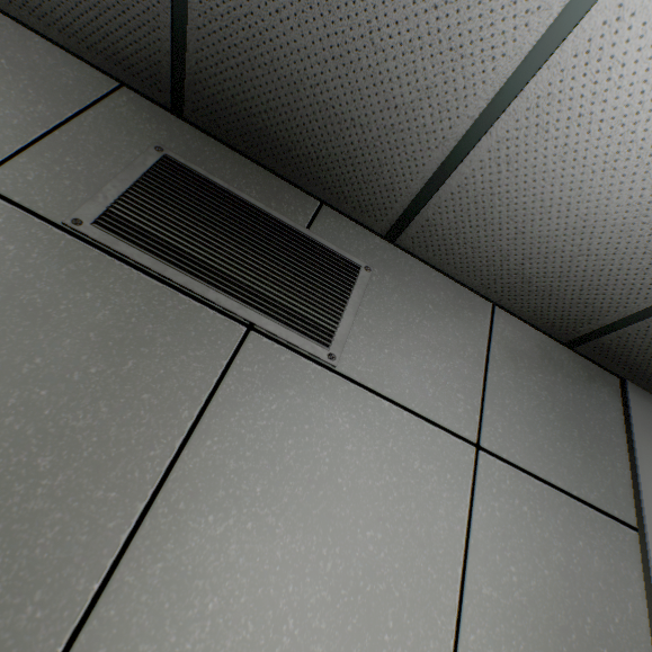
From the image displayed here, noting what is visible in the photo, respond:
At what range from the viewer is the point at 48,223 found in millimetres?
1085

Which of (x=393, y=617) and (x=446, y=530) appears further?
(x=446, y=530)

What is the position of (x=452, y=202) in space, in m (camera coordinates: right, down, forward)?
(0.47, -0.46, 1.35)

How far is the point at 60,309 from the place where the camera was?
992 millimetres

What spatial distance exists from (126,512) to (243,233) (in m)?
0.94

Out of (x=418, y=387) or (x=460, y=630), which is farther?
(x=418, y=387)

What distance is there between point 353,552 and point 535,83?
1.39m

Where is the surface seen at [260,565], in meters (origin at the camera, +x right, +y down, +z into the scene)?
(-0.17, 0.61, 0.91)

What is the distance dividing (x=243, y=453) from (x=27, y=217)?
95 cm

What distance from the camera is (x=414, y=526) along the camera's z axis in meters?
1.10

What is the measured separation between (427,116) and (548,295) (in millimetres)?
904

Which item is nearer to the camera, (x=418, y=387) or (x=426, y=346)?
(x=418, y=387)

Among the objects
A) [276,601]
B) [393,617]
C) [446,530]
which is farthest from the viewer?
[446,530]

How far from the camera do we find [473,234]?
1.43 meters

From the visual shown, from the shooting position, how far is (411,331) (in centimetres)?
144

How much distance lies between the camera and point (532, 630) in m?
1.10

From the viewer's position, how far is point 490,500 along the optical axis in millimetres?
1238

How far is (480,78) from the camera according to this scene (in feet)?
3.40

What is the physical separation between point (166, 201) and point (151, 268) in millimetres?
289

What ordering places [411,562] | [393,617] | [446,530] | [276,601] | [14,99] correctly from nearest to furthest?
[276,601] → [393,617] → [411,562] → [446,530] → [14,99]

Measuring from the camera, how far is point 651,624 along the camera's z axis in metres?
1.25

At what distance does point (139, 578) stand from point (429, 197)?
1462 mm

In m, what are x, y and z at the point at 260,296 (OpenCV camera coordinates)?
(-0.23, -0.10, 1.24)
